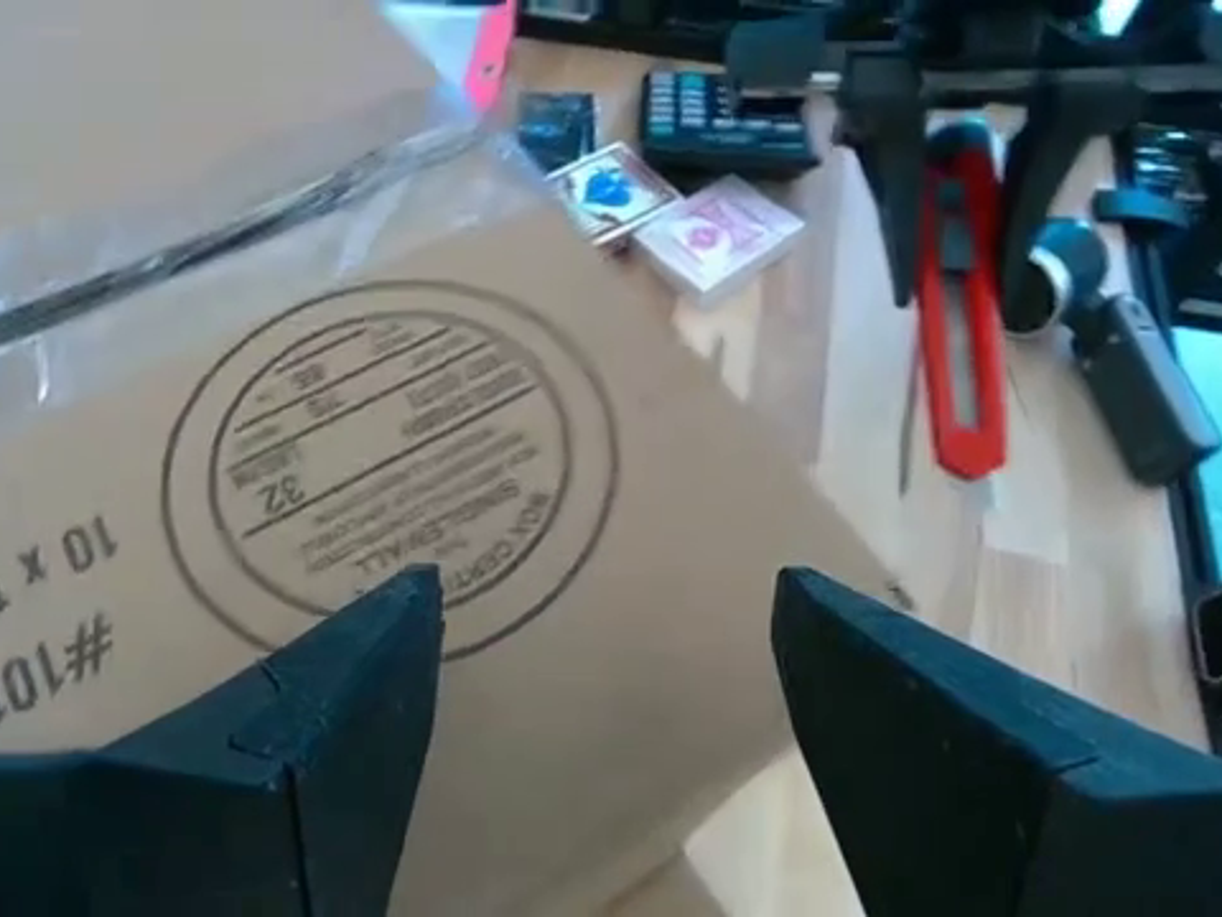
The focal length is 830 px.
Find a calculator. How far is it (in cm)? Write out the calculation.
Position in the image: (711, 131)
Edges: (640, 116), (804, 132)
Size in pixels = √((804 − 640)² + (132 − 116)²) = 165 px
Physical size ≈ 11.5 cm
Depth = focal length × physical size ÷ size in pixels = 830 × 11.5 ÷ 165 = 57.8 cm
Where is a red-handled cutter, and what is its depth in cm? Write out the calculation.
Position in the image: (961, 317)
Edges: (920, 301), (996, 299)
Size in pixels = √((996 − 920)² + (301 − 299)²) = 76 px
Physical size ≈ 2.8 cm
Depth = focal length × physical size ÷ size in pixels = 830 × 2.8 ÷ 76 = 30.6 cm
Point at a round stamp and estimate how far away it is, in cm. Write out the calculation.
Position in the image: (393, 436)
Edges: (167, 455), (614, 479)
Size in pixels = √((614 − 167)² + (479 − 455)²) = 448 px
Physical size ≈ 8.5 cm
Depth = focal length × physical size ÷ size in pixels = 830 × 8.5 ÷ 448 = 15.7 cm
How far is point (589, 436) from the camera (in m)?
0.160
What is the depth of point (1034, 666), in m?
0.396
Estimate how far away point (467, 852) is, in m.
0.127
